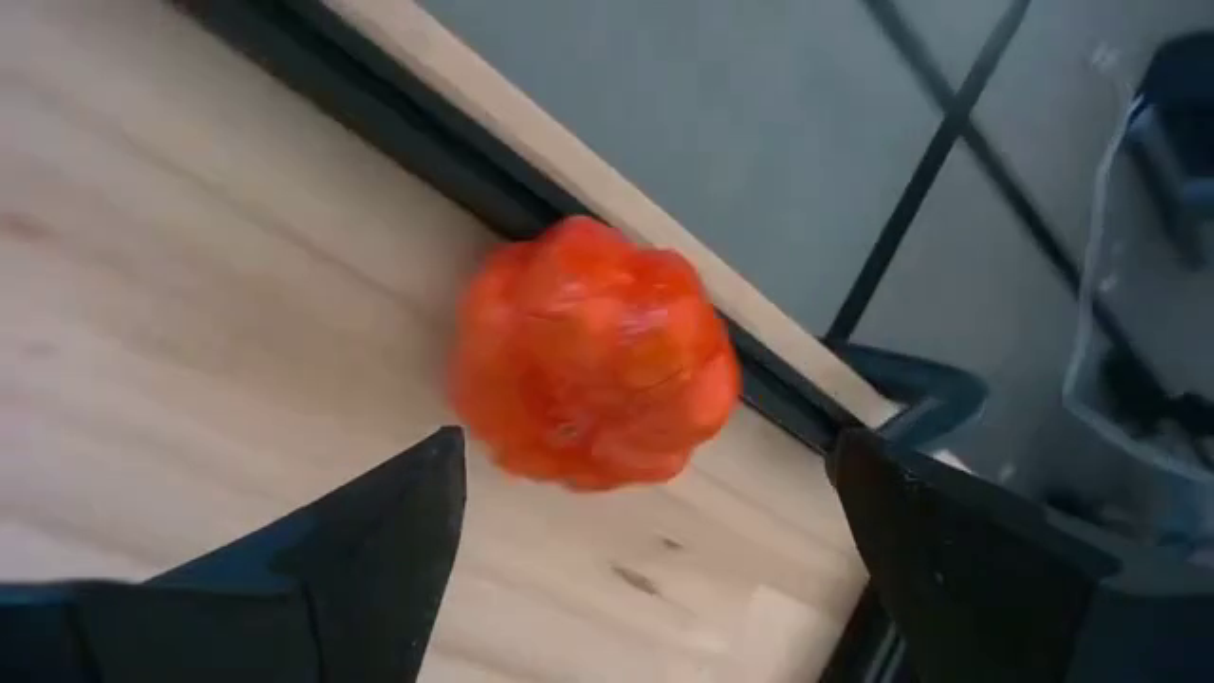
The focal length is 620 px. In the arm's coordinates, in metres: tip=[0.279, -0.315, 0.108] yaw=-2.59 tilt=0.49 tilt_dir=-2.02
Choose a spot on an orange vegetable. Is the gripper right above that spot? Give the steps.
Orange vegetable: pixel (596, 380)
Going straight down, the gripper lands at: (559, 401)
Error right in the image ≈ 0.008 m
Error up in the image ≈ 0.006 m
Image right, in the arm's axes = (cos(yaw), sin(yaw)) = (cos(-2.59), sin(-2.59)) = (-0.852, -0.524)
Image up, in the arm's axes = (-sin(yaw), cos(yaw)) = (0.524, -0.852)
Move = error right × image right + error up × image up = 0.008 × (-0.852, -0.524) + 0.006 × (0.524, -0.852) = (-0.004, -0.009) m
New position = tip + move = (0.279, -0.315) + (-0.004, -0.009) = (0.275, -0.324) m
Length of the move = √((-0.004)² + (-0.009)²) = 0.010 m
Lined up (within 0.02 m)? 0.010 < 0.02, so yes
